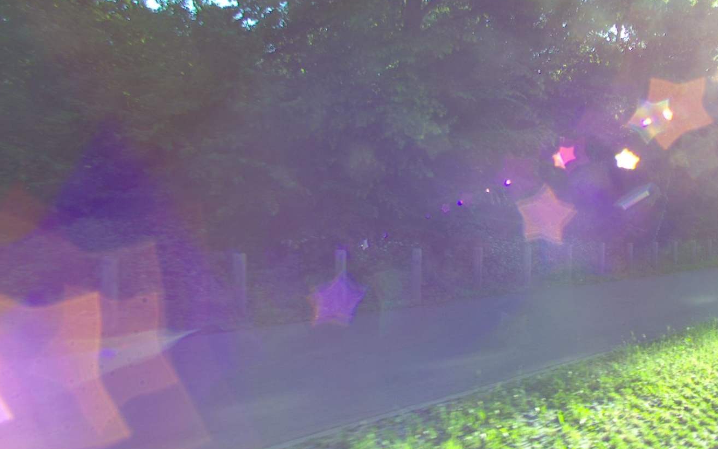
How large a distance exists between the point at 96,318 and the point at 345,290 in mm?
3308

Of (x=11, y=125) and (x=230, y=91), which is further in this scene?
(x=11, y=125)

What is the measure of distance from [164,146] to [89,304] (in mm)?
3322

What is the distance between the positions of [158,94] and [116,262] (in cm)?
405

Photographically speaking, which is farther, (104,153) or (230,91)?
(104,153)

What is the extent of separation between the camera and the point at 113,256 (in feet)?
24.1

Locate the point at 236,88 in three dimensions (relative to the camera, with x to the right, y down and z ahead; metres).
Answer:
(-1.84, -1.98, 8.40)

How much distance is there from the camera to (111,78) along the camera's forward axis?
9820 millimetres

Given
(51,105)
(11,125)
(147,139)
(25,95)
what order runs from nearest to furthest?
(147,139) → (11,125) → (51,105) → (25,95)

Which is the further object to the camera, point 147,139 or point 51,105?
point 51,105

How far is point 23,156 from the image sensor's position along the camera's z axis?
882cm

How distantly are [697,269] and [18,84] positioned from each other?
1905cm

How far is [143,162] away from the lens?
31.3 ft

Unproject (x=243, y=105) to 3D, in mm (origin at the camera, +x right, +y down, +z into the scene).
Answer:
(-1606, -1615, 7781)

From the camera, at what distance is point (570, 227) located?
49.7 feet

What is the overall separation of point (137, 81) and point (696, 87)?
14.9 meters

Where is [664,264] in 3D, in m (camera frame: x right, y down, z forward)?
(9.32, 1.18, 15.83)

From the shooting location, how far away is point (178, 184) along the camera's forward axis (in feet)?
31.9

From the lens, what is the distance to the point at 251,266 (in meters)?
8.99

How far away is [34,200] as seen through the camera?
8772mm

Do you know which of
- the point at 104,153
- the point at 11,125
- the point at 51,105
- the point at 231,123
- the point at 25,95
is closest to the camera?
the point at 231,123

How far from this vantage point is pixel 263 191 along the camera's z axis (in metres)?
8.83

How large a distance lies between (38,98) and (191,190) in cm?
622
